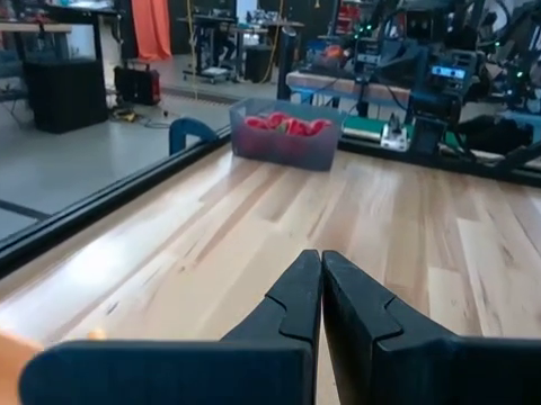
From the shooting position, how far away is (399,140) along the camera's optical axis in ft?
2.436

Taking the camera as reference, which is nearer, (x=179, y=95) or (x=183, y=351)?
(x=183, y=351)

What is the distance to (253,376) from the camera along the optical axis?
0.035 m

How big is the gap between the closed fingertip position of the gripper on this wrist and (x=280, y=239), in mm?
309

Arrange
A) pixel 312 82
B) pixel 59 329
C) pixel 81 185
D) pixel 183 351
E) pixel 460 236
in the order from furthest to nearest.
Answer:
1. pixel 81 185
2. pixel 312 82
3. pixel 460 236
4. pixel 59 329
5. pixel 183 351

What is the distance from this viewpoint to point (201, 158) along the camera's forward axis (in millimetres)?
622

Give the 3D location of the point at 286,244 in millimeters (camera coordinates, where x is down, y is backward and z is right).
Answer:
(47, -408, 19)

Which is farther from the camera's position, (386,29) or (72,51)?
(72,51)

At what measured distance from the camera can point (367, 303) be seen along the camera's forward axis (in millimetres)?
70

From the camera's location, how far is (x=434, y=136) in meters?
0.659

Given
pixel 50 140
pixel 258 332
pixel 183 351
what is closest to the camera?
pixel 183 351

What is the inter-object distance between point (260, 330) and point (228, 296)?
0.902 ft

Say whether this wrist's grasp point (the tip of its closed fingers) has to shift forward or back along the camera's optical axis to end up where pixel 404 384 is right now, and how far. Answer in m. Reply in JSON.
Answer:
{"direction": "back", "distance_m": 0.061}

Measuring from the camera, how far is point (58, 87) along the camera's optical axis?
10.791 ft

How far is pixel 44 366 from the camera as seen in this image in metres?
0.036

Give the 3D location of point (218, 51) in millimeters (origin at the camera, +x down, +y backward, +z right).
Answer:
(-2325, -5652, -797)

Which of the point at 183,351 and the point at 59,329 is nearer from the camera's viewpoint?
the point at 183,351

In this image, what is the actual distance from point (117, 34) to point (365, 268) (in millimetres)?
4927

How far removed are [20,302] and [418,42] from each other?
1.833ft

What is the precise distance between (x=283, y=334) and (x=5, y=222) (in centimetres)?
243.8

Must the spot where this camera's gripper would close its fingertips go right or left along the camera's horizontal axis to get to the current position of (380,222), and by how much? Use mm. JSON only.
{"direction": "right", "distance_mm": 128}

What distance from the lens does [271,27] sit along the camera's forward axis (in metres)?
5.485

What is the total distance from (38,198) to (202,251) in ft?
7.670

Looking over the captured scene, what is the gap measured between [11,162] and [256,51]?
398.0 cm

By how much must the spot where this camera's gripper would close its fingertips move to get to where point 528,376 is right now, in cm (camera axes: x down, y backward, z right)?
(-0.3, 7.4, 0.9)

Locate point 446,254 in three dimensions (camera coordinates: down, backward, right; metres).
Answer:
(0.061, -0.412, 0.205)

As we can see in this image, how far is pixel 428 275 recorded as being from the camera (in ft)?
1.225
